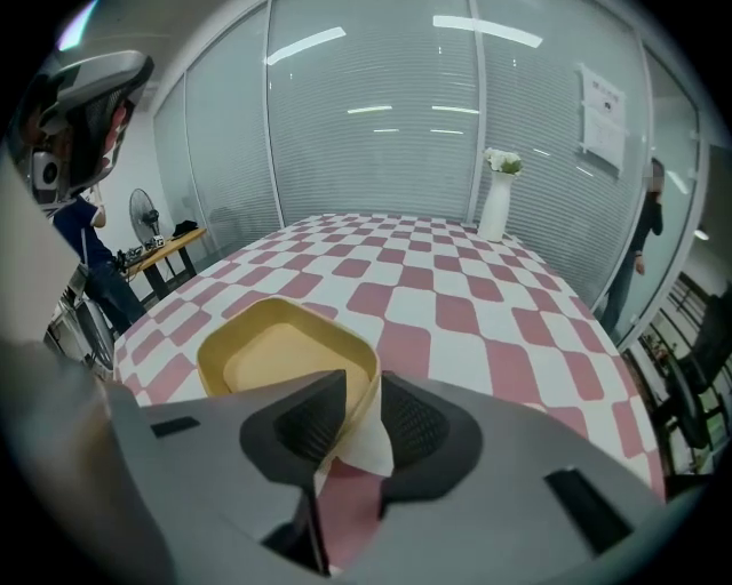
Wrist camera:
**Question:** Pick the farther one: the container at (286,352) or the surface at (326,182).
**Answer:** The surface at (326,182)

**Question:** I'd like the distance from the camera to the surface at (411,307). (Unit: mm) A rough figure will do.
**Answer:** About 260 mm

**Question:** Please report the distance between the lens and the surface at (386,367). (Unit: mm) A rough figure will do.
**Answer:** About 180 mm

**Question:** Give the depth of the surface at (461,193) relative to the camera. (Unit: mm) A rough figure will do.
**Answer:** About 669 mm

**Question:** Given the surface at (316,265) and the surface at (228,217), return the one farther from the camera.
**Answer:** The surface at (228,217)

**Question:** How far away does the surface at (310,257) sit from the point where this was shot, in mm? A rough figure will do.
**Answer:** About 423 mm

